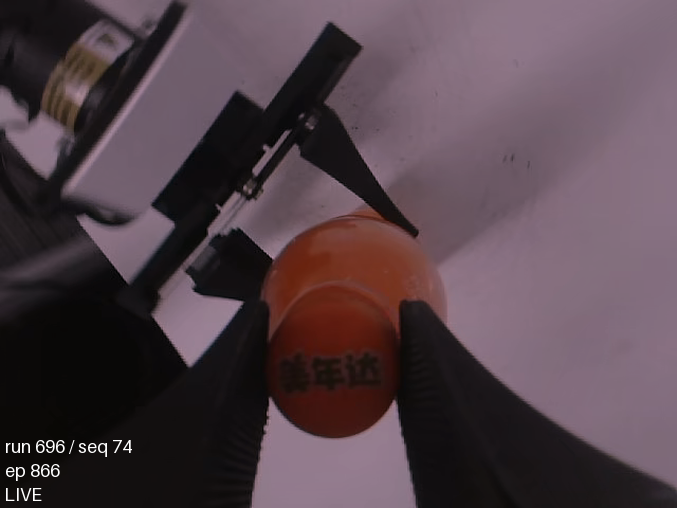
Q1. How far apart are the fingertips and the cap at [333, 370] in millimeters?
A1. 12 mm

